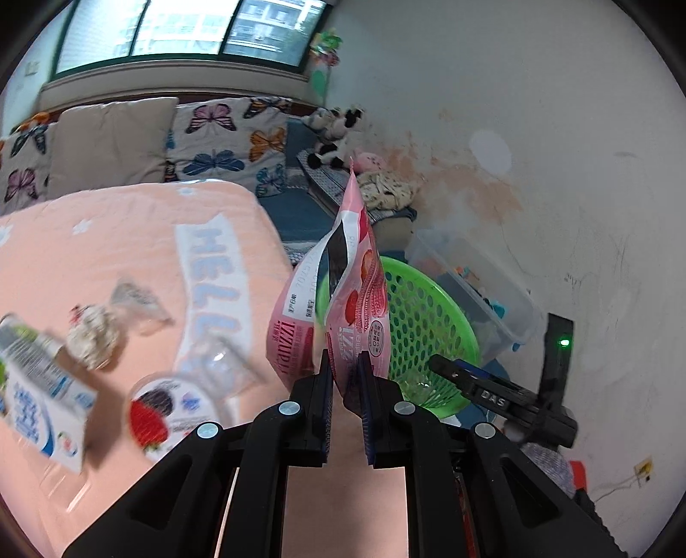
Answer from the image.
* **real distance the green basket seen at (x=433, y=318) to pixel (x=269, y=292):** 0.296 m
* **real distance the round lidded cup seen at (x=163, y=412) to pixel (x=440, y=332):** 0.429 m
* **real distance pixel (x=235, y=447) to pixel (x=480, y=144):** 1.077 m
* **real distance pixel (x=221, y=278) to pixel (x=506, y=411):** 0.336 m
